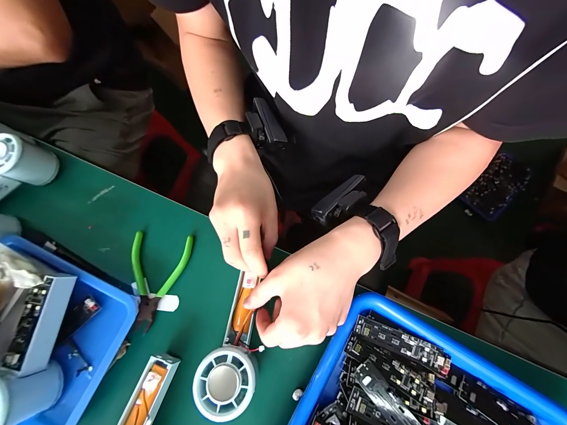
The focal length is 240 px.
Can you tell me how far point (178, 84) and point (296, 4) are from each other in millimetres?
1372

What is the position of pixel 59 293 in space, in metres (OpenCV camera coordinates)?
(-0.251, 0.091, 0.271)

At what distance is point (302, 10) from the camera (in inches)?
7.93

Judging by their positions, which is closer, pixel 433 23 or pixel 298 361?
pixel 433 23

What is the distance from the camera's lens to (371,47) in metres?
0.218

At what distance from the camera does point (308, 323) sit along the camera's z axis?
213mm

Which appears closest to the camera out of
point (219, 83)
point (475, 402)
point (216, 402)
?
point (216, 402)

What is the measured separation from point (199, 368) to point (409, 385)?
21.4 cm

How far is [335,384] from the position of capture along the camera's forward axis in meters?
0.266

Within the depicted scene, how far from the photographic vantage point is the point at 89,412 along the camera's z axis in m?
0.267

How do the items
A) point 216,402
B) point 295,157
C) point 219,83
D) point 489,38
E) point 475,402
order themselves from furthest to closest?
point 295,157
point 219,83
point 475,402
point 216,402
point 489,38

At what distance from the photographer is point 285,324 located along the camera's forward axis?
215 millimetres

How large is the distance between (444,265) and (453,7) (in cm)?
86.2

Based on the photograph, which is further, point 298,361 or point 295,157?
point 295,157

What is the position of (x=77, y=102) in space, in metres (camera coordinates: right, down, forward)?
(-0.466, -0.250, 0.549)

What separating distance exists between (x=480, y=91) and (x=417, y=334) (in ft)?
0.828

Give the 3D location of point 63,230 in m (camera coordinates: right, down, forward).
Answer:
(-0.307, 0.025, 0.339)

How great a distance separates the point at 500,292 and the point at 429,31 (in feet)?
1.783

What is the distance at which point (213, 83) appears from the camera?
32.6 cm

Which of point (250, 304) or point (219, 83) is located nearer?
point (250, 304)

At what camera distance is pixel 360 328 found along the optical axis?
27.5cm

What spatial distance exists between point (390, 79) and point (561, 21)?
11.1 centimetres

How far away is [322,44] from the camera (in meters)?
0.225
